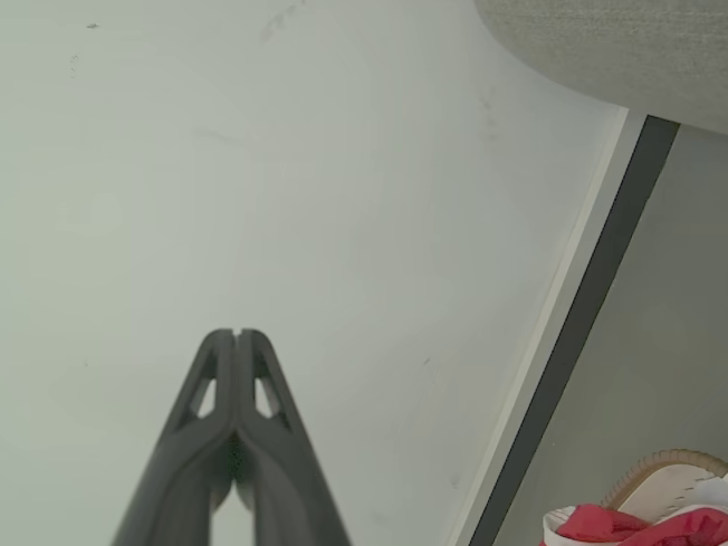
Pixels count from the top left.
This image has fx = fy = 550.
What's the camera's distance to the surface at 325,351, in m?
0.670 m.

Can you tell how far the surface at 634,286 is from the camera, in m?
0.700 m.

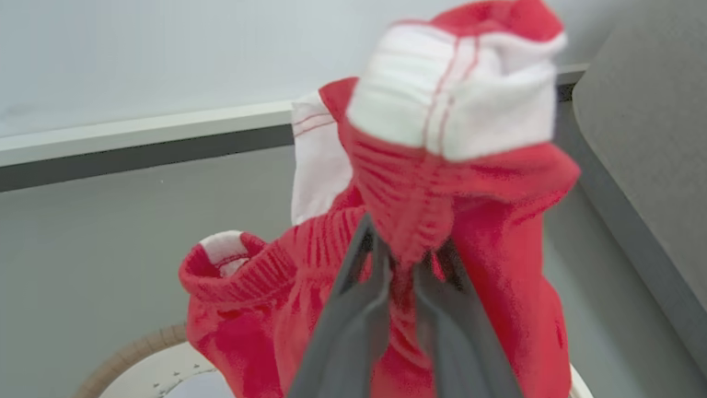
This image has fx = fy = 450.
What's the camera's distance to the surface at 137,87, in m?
0.443 m.

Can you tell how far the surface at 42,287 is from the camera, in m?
0.445 m.

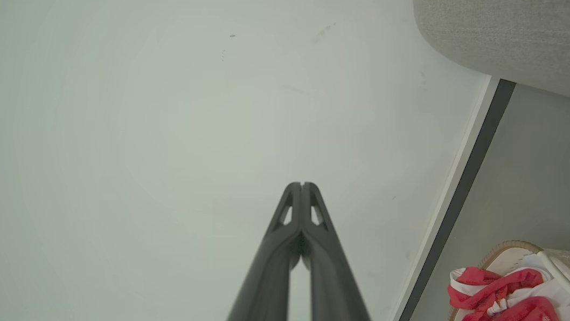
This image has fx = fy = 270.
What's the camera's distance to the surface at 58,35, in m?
0.495 m.

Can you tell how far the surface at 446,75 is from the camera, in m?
0.534 m.

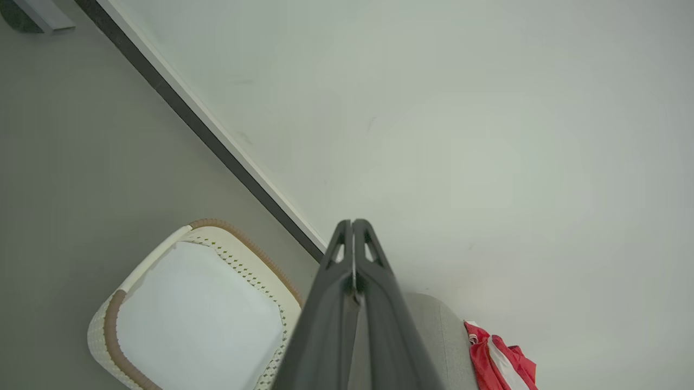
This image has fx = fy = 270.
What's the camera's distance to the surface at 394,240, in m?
0.759 m.

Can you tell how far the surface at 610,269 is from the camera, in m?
0.699 m.

